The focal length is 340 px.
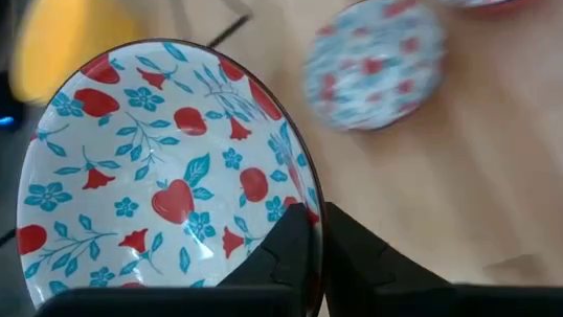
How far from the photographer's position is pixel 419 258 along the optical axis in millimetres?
287

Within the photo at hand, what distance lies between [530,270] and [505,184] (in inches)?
2.54

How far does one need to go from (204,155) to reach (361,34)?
0.24 meters

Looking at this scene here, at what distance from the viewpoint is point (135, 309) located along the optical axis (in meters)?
0.04

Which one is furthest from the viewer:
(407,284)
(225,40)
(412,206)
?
(225,40)

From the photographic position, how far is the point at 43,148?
136mm

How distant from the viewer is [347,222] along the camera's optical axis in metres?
0.09

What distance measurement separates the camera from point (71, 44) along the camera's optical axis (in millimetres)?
257

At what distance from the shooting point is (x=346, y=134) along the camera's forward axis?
1.130 feet

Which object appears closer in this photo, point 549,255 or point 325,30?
point 549,255

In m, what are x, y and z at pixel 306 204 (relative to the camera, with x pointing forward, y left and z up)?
(0.100, -0.007, -0.014)

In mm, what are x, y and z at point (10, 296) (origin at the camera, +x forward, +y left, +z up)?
(2416, 1945, -995)

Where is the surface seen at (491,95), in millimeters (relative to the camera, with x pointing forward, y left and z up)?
(278, -174, 52)

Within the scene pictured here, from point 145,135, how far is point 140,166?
1.5 centimetres

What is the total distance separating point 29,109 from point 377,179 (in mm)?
3492

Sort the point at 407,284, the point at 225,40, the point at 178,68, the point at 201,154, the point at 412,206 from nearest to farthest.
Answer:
the point at 407,284, the point at 178,68, the point at 201,154, the point at 412,206, the point at 225,40

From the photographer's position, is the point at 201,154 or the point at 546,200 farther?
the point at 546,200

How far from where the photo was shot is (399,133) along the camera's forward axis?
315 millimetres

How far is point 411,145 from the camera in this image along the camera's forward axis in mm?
307

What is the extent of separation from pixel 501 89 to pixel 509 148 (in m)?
0.05

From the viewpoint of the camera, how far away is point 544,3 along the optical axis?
0.879 feet

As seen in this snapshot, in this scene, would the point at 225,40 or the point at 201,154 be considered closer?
the point at 201,154

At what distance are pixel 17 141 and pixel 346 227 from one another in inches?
139.81
